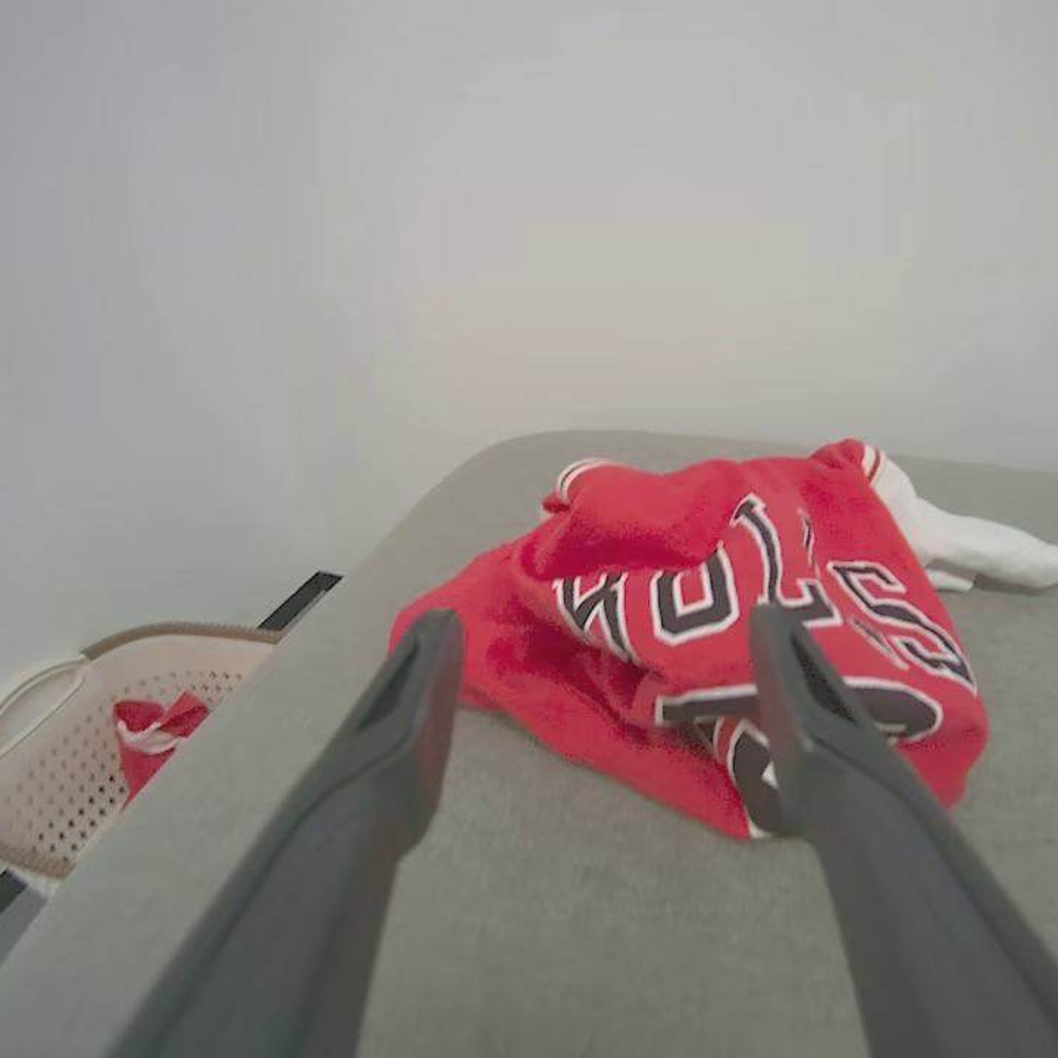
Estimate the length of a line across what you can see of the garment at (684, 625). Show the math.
Real size ≈ 12.8 cm
Endpoints: (673, 473), (699, 817)
Size in pixels = √((699 - 673)² + (817 - 473)²) = 345 px
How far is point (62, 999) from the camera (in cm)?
21.9
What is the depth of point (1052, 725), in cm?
27.6
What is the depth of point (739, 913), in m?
0.228
